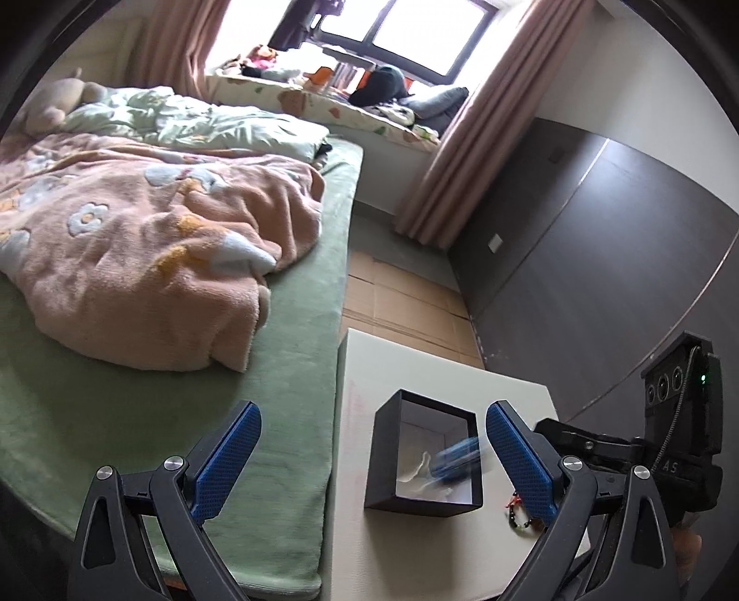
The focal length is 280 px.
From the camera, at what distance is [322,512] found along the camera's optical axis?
0.711 ft

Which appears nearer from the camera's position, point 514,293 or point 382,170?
point 514,293

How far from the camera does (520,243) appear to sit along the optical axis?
1.20 meters

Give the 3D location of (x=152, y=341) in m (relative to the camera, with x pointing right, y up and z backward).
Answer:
(-0.204, -0.019, -0.206)

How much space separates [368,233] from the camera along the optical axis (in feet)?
5.38

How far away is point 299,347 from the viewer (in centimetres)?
33.6

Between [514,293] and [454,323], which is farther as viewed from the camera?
[454,323]

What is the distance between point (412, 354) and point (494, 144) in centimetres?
153.1

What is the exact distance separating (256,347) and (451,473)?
0.851 feet

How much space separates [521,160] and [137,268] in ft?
5.85

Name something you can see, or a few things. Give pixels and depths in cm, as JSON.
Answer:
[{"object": "green sheet", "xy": [287, 352], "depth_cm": 32.3}, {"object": "dark wall panel", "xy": [601, 259], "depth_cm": 73.9}, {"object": "white bedside table", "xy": [416, 370], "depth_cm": 39.5}, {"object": "black open box", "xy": [419, 451], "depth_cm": 29.9}, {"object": "peach blanket", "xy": [153, 259], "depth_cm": 20.4}]

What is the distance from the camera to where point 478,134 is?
1.25 metres

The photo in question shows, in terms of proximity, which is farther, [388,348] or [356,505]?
[388,348]

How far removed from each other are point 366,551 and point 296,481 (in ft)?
0.31

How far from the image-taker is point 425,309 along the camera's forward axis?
4.377ft

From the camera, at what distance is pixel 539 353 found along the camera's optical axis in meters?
0.94

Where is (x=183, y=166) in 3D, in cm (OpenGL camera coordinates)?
(-31.8, 26.1, -34.8)

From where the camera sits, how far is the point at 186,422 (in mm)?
214
